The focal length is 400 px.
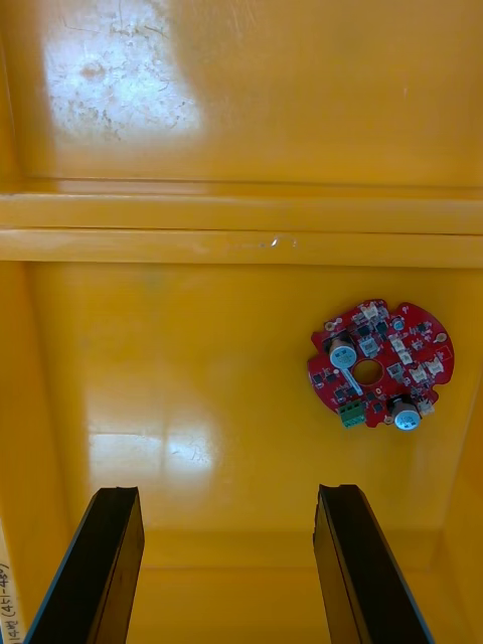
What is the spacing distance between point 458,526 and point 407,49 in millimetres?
327

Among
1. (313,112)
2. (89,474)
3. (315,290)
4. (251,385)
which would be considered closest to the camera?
(313,112)

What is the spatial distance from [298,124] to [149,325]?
0.496 feet

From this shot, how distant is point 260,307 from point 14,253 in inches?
5.56

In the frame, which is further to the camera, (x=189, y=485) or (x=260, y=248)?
(x=189, y=485)

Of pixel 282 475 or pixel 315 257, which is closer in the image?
pixel 315 257

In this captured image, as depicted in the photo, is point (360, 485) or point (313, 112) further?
point (360, 485)

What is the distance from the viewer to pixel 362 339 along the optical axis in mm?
252

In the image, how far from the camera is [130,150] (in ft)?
0.740

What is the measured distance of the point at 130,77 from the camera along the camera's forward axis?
21.4cm

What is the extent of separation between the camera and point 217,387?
27.4 centimetres

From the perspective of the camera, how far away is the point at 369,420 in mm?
275

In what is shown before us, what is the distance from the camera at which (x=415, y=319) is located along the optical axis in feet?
0.801

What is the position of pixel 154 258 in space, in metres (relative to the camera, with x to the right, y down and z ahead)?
(-0.035, -0.025, 0.181)

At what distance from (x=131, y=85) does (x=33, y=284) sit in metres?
0.133

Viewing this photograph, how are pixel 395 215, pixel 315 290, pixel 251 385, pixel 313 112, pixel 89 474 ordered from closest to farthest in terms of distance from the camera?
pixel 395 215
pixel 313 112
pixel 315 290
pixel 251 385
pixel 89 474

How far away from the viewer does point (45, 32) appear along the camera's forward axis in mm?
207

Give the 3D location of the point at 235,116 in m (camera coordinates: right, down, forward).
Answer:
(0.002, -0.109, 0.220)

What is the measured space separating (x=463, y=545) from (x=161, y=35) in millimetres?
394

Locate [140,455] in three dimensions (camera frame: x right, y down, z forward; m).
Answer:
(-0.068, 0.106, 0.292)

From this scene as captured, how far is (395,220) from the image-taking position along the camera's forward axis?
17.5cm

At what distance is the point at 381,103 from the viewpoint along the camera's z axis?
0.218 m

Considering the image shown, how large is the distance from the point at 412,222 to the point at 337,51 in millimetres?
108
